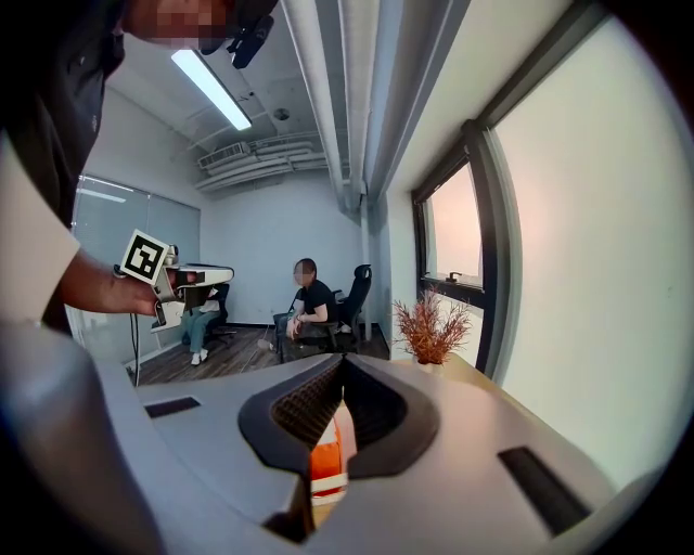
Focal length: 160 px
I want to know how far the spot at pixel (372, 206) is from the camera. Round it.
2.4 metres
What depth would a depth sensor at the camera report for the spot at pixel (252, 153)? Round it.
2.0 metres
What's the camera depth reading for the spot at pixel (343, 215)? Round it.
2.6 metres
